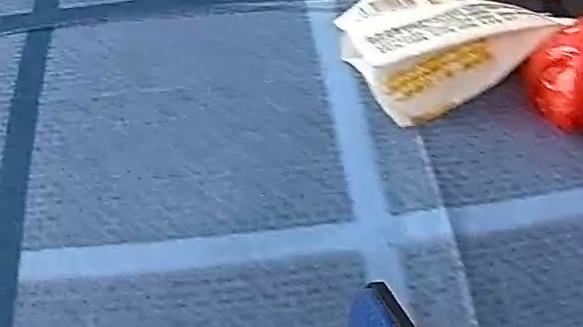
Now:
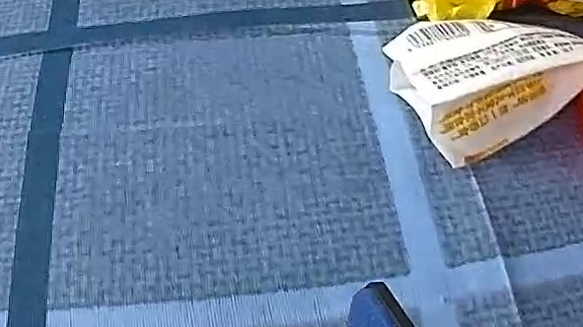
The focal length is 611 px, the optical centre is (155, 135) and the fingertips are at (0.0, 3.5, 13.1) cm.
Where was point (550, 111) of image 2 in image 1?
[496, 76]
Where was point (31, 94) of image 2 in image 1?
[14, 66]
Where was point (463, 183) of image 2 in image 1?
[409, 141]
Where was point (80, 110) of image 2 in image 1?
[57, 80]
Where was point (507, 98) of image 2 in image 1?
[452, 63]
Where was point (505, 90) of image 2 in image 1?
[449, 56]
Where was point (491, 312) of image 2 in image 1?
[433, 257]
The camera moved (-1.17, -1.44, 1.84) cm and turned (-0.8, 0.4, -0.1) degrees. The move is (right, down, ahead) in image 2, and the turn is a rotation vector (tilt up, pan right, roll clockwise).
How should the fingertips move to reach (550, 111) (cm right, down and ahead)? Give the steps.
In image 1: (496, 76)
Lens distortion: too large to triangulate
Depth ≈ 16.2 cm
Right of the camera ≈ 12.4 cm
Down from the camera ≈ -0.7 cm
Offset = (right, down, depth) − fingertips = (12.4, -0.7, 16.2) − (0.0, 3.5, 13.1) = (12.4, -4.2, 3.1) cm
Would closing now pinch that exact spot? no
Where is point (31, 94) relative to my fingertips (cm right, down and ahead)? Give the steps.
In image 1: (14, 66)
Lens distortion: small
With the camera's turn undone = (14, 66) rotated by (0.8, -0.4, 0.1) degrees = (9, 57)
Shift in y = 57 − 94 = -37 px
Pixels from centre = 57 − 135 = -78 px
Depth = (focal length × move down − pixels from centre × move ahead) ÷ shift = (611 × (-1.44) − (-78) × 1.84) ÷ (-37) = (-879.84 − (-143.52)) ÷ (-37) = -736.32 ÷ (-37) = 19.9 cm
Right of the camera = (x − centre x) × depth ÷ focal length = (31 − 155) × 19.9 ÷ 611 = -4.0 cm
Down from the camera = (y − centre y) × depth ÷ focal length = (94 − 135) × 19.9 ÷ 611 = -1.3 cm
Offset = (right, down, depth) − fingertips = (-4.0, -1.3, 19.9) − (0.0, 3.5, 13.1) = (-4.0, -4.8, 6.8) cm
Would closing now pinch that exact spot? no
